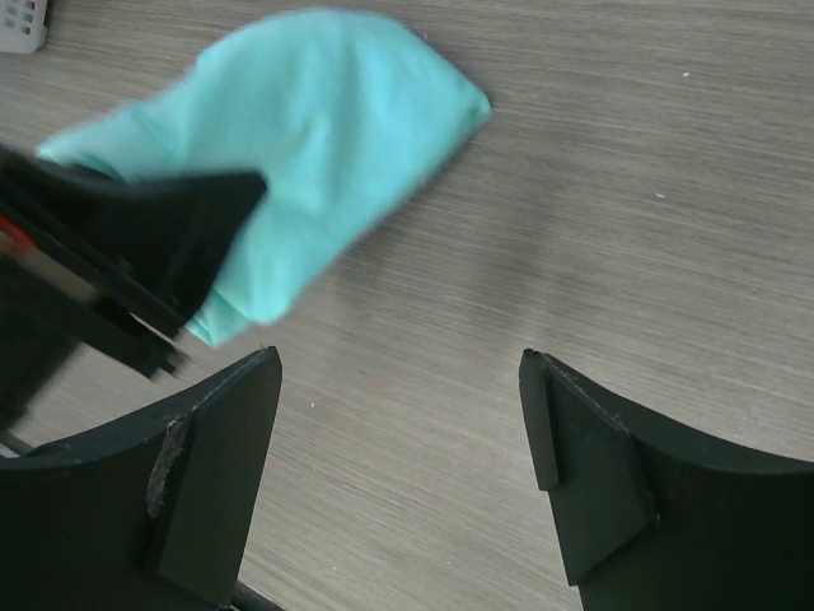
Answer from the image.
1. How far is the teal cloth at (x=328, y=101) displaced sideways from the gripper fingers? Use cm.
left by 3.9 cm
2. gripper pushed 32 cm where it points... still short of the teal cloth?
no
